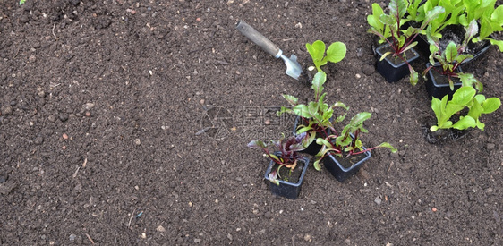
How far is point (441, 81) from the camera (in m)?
2.320
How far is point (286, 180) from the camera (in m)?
2.072
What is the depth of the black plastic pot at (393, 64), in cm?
239.1
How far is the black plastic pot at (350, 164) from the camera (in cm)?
210.0
